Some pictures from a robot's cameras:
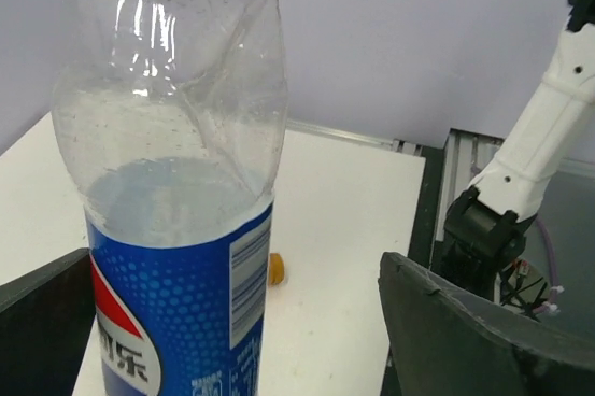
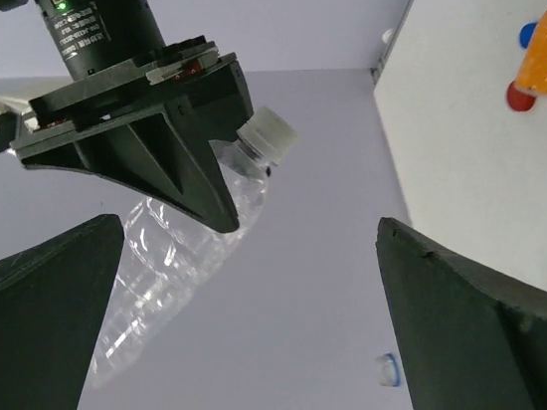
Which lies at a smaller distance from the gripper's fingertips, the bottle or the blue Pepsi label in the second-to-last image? the blue Pepsi label
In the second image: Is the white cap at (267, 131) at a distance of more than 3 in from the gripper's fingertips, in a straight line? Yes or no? yes
